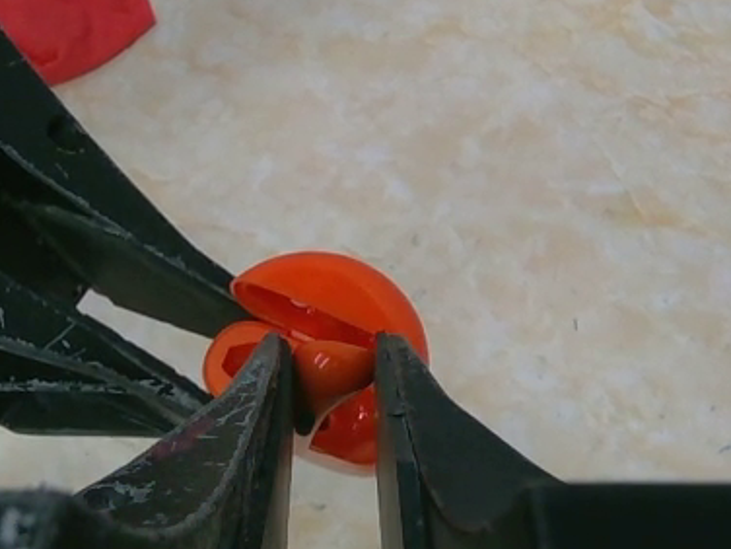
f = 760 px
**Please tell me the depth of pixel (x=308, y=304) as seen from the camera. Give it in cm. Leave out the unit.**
16.1

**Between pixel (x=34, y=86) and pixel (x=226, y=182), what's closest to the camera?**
pixel (x=34, y=86)

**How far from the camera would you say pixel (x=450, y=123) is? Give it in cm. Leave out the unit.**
51.1

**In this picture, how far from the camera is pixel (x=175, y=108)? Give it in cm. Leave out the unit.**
52.1

